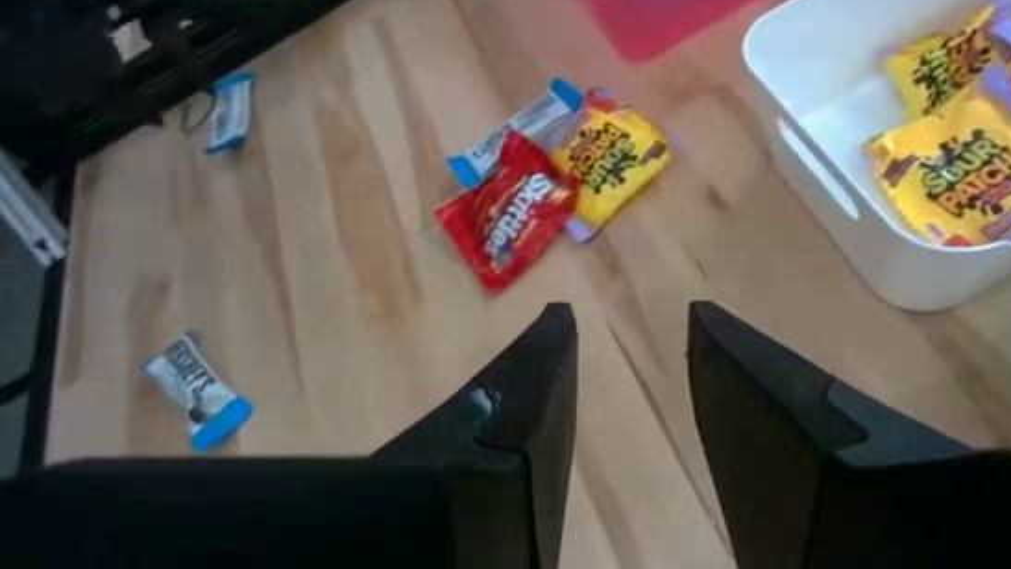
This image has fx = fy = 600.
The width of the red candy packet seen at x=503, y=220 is 2.9 inches.
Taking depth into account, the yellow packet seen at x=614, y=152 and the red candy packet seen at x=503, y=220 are 2.9 inches apart.
